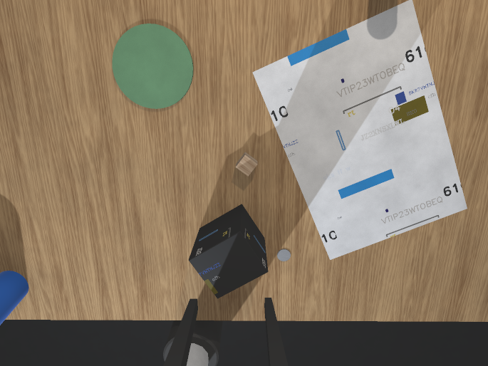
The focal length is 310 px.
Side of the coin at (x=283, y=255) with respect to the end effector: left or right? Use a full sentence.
In this image, the coin at (x=283, y=255) sits on the gripper's right.
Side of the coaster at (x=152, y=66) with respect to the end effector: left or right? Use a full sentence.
In this image, the coaster at (x=152, y=66) sits on the gripper's left.
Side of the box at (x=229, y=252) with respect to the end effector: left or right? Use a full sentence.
In this image, the box at (x=229, y=252) sits on the gripper's left.
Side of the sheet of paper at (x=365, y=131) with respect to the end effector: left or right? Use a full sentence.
In this image, the sheet of paper at (x=365, y=131) sits on the gripper's right.
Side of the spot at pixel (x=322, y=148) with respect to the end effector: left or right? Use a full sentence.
In this image, the spot at pixel (x=322, y=148) sits on the gripper's right.
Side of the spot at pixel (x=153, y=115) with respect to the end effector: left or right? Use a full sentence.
In this image, the spot at pixel (x=153, y=115) sits on the gripper's left.
